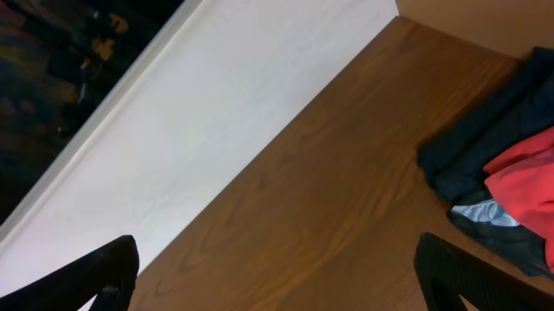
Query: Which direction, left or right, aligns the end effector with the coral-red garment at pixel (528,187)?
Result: Right
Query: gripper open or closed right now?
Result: The gripper is open, with its two fingers wide apart.
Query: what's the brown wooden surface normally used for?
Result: It's a flat surface for walking on or putting things on.
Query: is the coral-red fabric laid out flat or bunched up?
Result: bunched up
